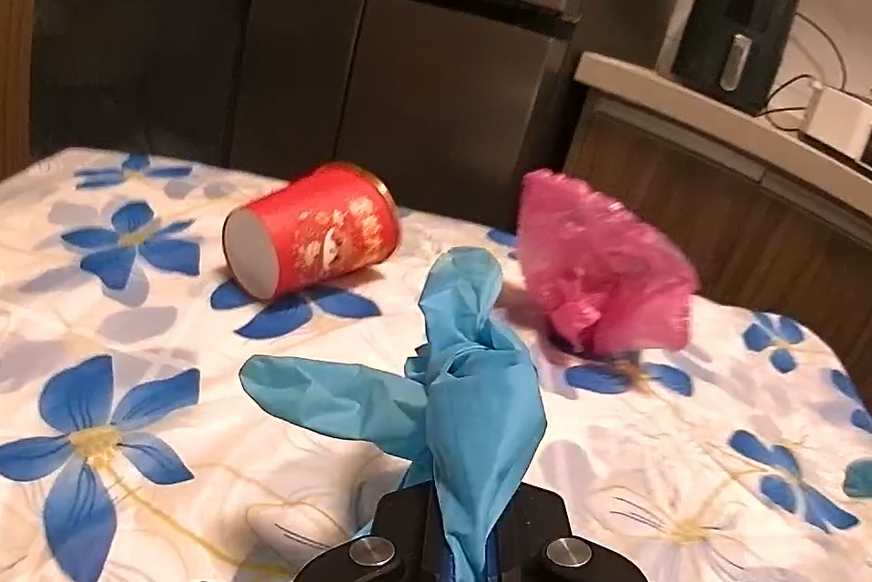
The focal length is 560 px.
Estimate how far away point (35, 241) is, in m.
0.263
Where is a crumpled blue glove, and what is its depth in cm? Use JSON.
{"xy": [471, 403], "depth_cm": 10.1}
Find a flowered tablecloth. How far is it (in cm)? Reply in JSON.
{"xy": [25, 367], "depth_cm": 18.7}
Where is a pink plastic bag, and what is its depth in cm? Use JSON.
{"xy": [598, 276], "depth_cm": 31.1}
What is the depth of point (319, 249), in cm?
28.6
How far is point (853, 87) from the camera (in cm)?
102.4
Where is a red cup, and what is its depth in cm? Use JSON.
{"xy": [316, 239], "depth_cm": 28.3}
